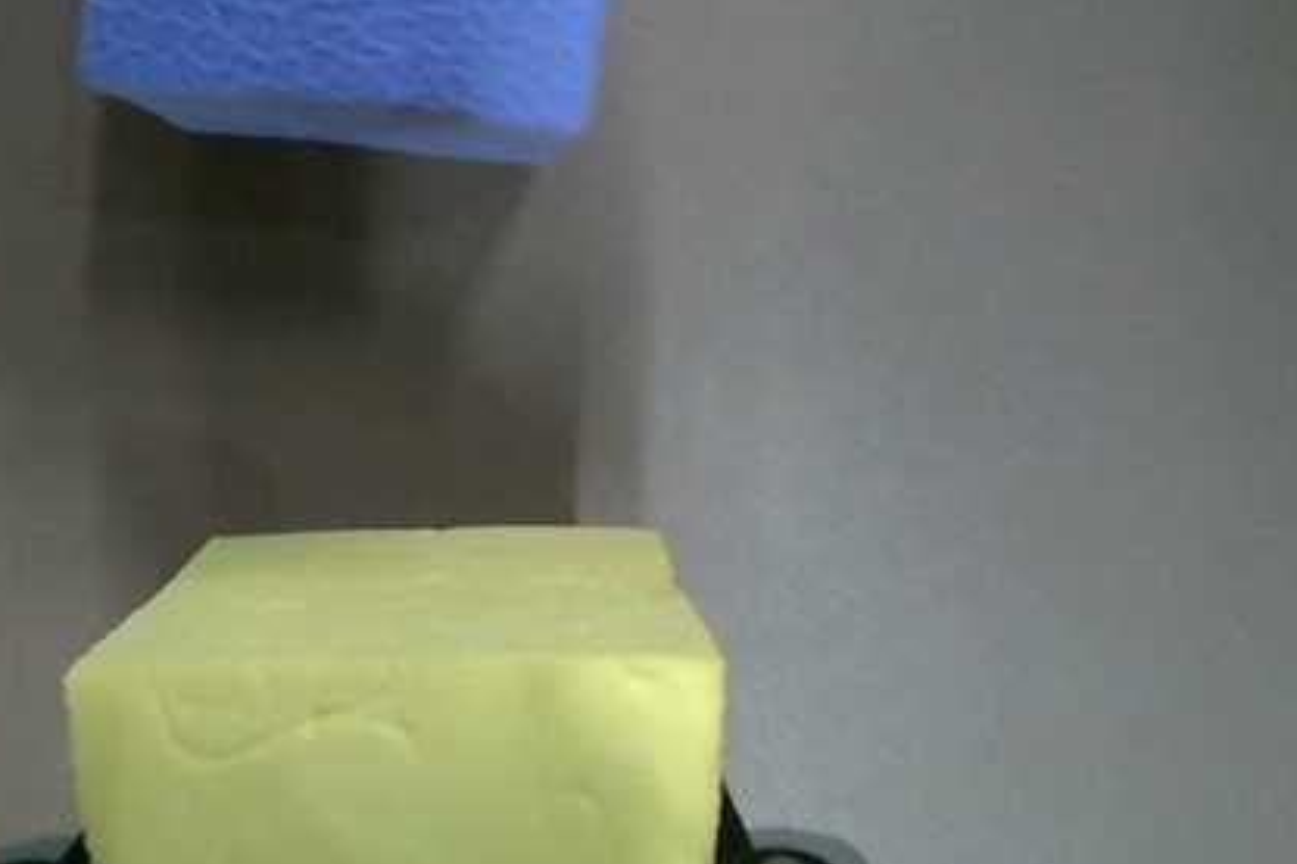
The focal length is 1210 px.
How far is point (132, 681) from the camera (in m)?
0.108
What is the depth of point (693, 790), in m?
0.110
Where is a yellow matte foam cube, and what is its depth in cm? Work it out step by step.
Pixel: (397, 775)
Endpoints: (79, 795), (718, 795)
Size in pixels = 718 - 79 = 639 px
Actual size: about 5.9 cm
Distance from the camera = focal length * actual size / size in pixels = 1210 * 5.9 / 639 = 11.2 cm
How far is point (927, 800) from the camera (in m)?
0.209
